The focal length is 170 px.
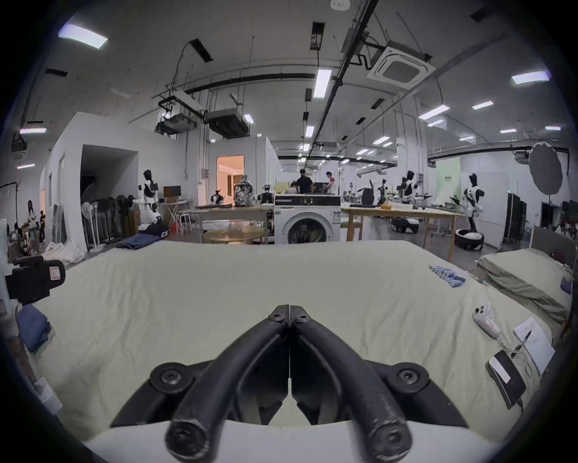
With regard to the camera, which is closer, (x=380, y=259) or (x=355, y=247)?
(x=380, y=259)

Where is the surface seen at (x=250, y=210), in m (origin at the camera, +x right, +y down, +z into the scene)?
(-0.349, -0.190, 1.533)

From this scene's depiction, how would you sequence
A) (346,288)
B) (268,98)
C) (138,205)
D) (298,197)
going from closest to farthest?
(346,288) < (298,197) < (138,205) < (268,98)

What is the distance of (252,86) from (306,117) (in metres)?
3.537

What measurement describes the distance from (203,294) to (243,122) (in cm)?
644.0

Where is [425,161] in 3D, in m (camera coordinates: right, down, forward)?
(5.254, -2.694, 4.842)

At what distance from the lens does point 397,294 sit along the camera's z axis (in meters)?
0.441

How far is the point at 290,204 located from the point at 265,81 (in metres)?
6.246

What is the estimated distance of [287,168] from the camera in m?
8.244

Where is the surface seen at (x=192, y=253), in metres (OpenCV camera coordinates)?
(-0.519, 0.115, 0.824)

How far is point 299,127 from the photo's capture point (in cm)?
803.5

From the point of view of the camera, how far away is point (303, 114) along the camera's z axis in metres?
7.496

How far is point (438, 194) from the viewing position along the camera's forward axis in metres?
3.693

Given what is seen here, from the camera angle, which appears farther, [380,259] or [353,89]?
[353,89]

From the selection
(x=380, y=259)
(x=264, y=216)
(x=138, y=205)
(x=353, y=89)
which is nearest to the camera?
(x=380, y=259)

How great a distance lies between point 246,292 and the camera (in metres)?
0.500

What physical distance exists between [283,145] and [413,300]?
9406mm

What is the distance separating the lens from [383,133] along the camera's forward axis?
622.0 cm

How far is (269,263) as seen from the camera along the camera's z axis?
72.4cm

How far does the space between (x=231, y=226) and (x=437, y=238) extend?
14.321 ft

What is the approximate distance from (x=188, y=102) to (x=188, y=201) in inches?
119.53

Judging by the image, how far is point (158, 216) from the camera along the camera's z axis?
3099 mm
